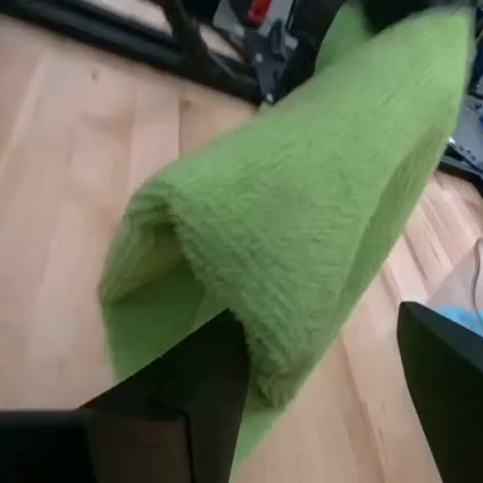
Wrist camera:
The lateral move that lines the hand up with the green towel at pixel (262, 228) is 1.6 centimeters to the left.
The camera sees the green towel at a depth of 8.7 centimeters.
